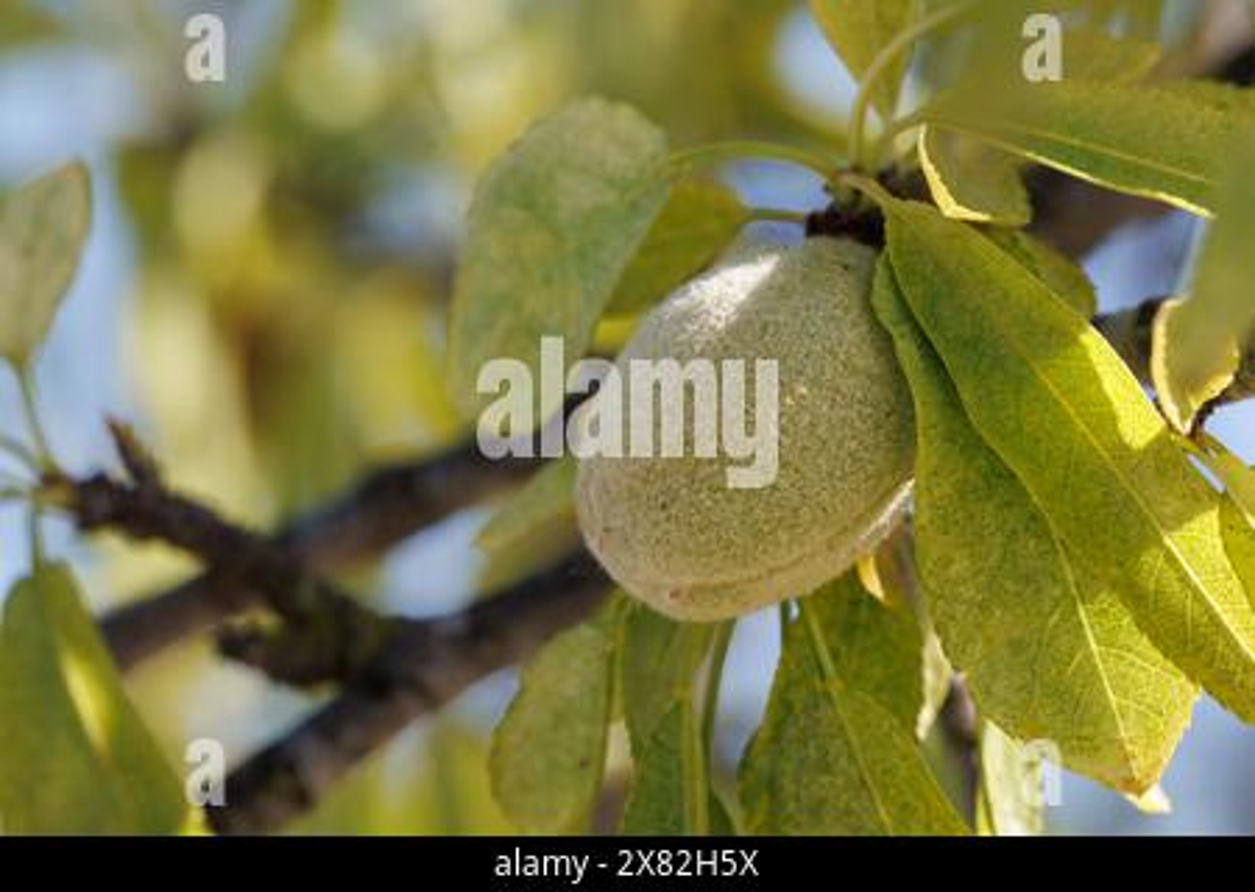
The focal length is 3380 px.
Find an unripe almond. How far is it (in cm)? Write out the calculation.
Location: (815, 441)
Edges: (676, 617), (860, 246)
Size in the image = sqrt((860 - 676)**2 + (617 - 246)**2) = 414 px
Actual size ~ 3.5 cm
Depth = focal length * actual size / size in the image = 3380 * 3.5 / 414 = 28.6 cm
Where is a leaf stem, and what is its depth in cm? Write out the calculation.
Location: (751, 151)
Edges: (673, 154), (835, 165)
Size in the image = sqrt((835 - 673)**2 + (165 - 154)**2) = 162 px
Actual size ~ 1.5 cm
Depth = focal length * actual size / size in the image = 3380 * 1.5 / 162 = 31.3 cm
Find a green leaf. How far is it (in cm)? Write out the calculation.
Location: (1027, 597)
Edges: (877, 280), (1139, 787)
Size in the image = sqrt((1139 - 877)**2 + (787 - 280)**2) = 571 px
Actual size ~ 4.7 cm
Depth = focal length * actual size / size in the image = 3380 * 4.7 / 571 = 27.8 cm
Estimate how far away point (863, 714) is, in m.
0.311
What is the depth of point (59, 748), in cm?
33.4
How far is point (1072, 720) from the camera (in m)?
0.275
